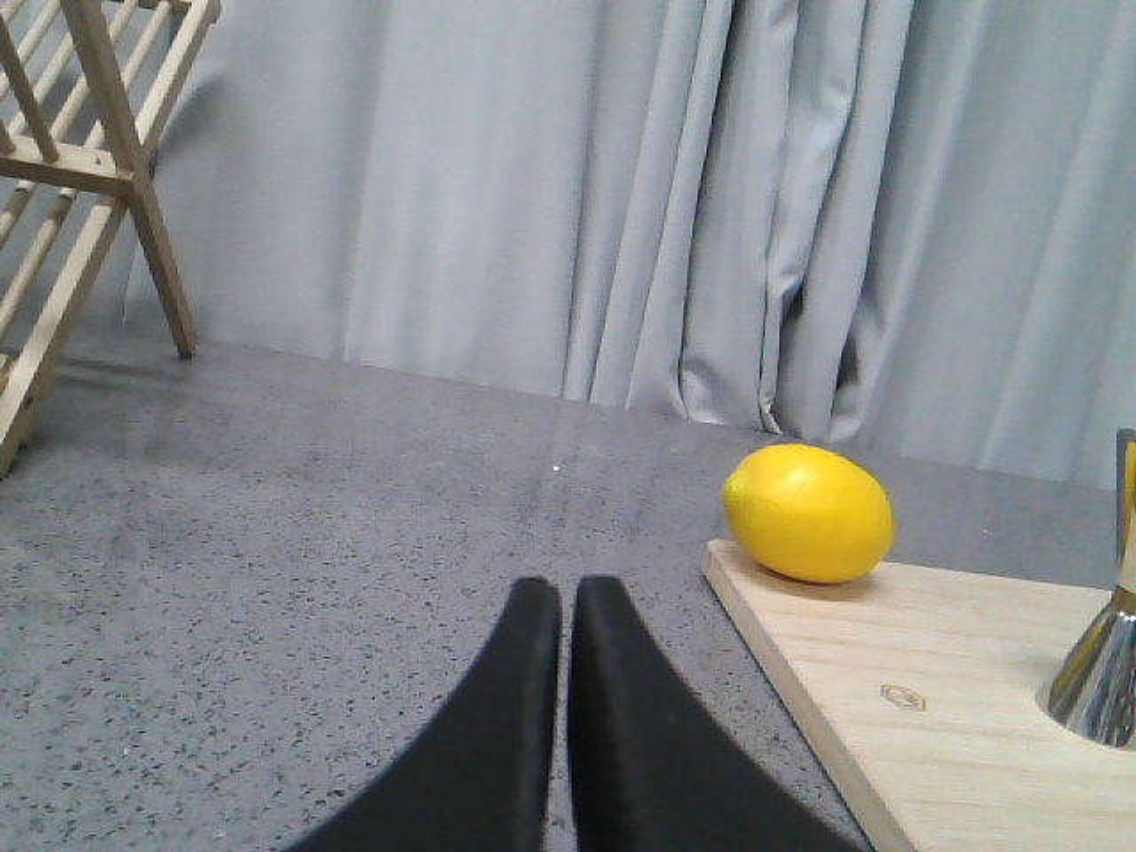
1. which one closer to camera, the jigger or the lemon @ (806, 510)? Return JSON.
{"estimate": "jigger"}
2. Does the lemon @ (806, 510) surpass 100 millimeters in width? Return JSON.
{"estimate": false}
